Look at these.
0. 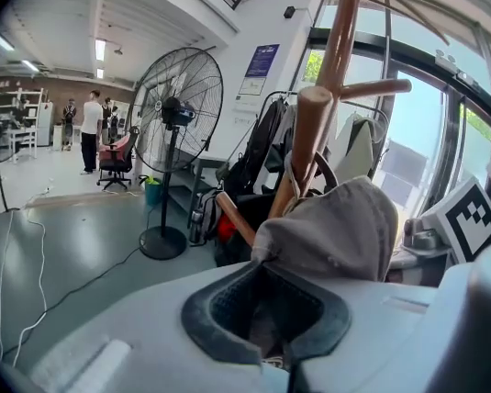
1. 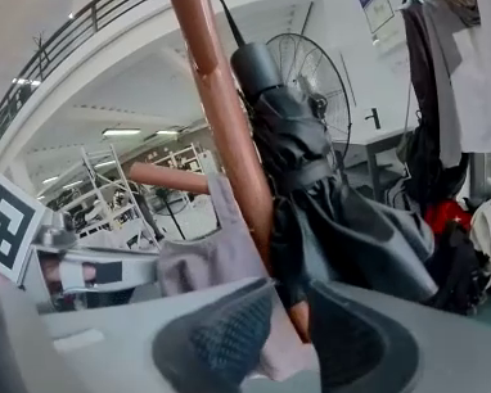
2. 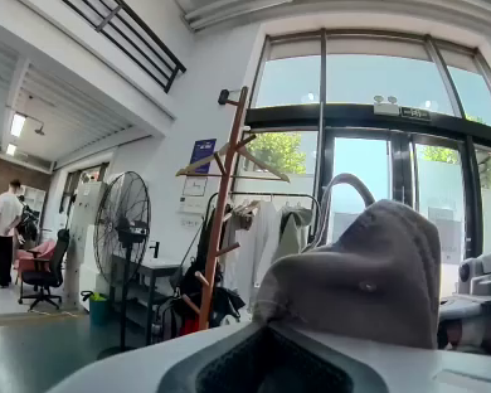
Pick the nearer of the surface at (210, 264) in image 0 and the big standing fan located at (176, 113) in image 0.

The big standing fan located at (176, 113) in image 0

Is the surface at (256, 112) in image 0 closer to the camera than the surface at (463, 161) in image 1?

No

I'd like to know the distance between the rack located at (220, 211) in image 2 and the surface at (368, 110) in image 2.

200.4 centimeters

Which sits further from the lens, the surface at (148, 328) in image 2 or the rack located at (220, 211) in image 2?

The surface at (148, 328) in image 2

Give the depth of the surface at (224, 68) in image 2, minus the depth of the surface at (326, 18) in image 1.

101.1 centimeters

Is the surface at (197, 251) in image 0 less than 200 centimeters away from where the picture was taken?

Yes

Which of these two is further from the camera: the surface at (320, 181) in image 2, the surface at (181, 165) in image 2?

The surface at (181, 165) in image 2

